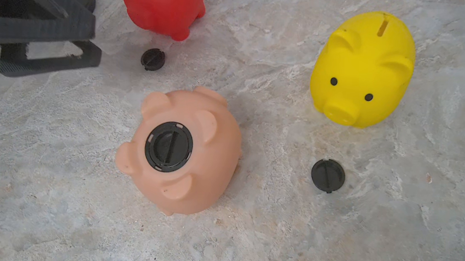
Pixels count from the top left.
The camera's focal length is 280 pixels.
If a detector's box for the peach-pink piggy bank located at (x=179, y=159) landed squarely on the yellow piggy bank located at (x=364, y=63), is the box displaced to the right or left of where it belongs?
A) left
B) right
B
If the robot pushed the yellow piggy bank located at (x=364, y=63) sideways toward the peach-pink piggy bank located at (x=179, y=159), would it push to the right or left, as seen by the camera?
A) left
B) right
A
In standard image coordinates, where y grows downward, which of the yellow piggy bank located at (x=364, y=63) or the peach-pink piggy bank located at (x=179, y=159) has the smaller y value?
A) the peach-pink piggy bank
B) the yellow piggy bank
B
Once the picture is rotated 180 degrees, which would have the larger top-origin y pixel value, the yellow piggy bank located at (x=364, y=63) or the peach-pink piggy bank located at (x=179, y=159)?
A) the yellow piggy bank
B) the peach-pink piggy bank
A
